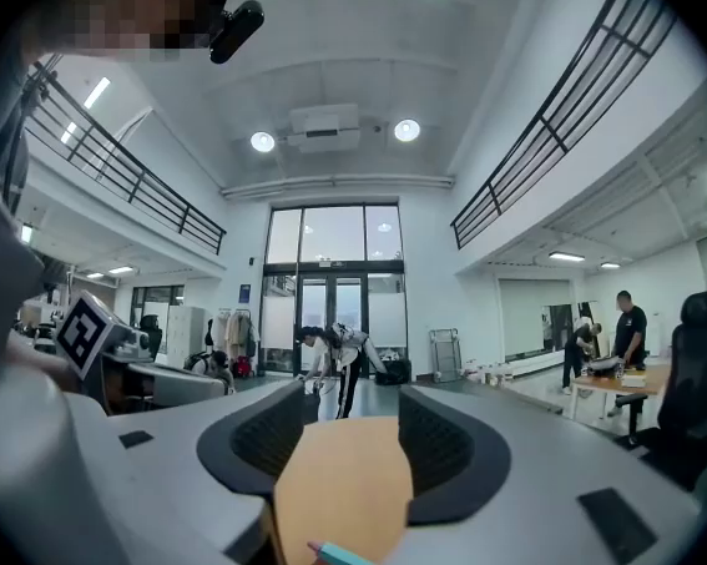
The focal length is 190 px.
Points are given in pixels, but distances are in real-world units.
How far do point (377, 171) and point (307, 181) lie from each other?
5.691ft

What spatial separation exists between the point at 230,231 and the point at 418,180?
4.894 metres

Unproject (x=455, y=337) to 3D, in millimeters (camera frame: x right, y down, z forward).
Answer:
(2138, 1129, 3540)

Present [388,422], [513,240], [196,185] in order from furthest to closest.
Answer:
[196,185], [513,240], [388,422]

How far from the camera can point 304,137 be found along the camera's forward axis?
329.2 cm

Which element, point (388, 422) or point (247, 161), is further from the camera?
point (247, 161)

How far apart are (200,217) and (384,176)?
4.325 metres

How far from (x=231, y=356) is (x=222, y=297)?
145.3cm

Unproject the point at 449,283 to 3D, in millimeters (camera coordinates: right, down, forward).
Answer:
(2117, 13, 3883)

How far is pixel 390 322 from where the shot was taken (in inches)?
157.65

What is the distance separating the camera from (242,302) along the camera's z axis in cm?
386.1

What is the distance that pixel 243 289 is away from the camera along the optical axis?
3937 mm

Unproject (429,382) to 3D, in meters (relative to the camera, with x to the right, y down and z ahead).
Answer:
(1.535, 1.992, 3.330)

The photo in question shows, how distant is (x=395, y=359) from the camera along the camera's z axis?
3.478 meters

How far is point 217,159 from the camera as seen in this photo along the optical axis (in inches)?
144.23

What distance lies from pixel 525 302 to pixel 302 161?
670.7cm

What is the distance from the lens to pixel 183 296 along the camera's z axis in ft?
12.795

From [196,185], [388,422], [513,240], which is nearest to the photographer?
[388,422]

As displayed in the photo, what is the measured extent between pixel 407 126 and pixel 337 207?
2477mm

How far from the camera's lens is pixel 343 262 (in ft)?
14.006

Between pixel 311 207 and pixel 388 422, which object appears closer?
pixel 388 422

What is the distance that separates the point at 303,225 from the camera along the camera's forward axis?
4.567m

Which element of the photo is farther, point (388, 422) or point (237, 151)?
point (237, 151)
